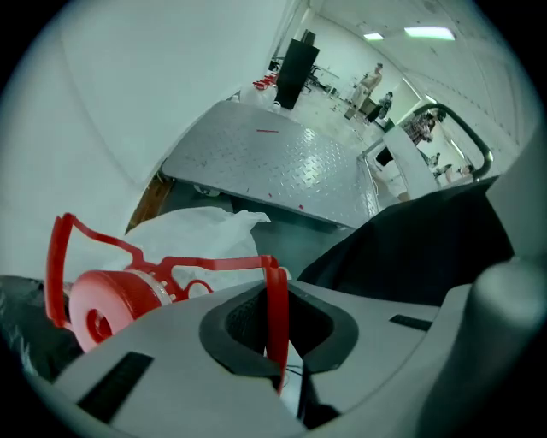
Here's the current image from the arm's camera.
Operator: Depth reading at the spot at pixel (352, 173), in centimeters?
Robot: about 68.0 cm
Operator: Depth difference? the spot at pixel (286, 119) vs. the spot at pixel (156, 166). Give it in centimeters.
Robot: about 28.9 cm
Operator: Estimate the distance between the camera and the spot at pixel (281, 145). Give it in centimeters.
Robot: about 57.6 cm
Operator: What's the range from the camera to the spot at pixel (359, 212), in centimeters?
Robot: about 58.2 cm
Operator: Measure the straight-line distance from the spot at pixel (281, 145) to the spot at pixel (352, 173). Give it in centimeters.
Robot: about 45.7 cm
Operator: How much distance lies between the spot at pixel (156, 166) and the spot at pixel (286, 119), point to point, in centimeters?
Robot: about 74.6 cm
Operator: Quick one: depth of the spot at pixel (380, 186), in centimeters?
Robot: about 113.9 cm
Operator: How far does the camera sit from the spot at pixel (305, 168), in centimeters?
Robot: about 56.6 cm
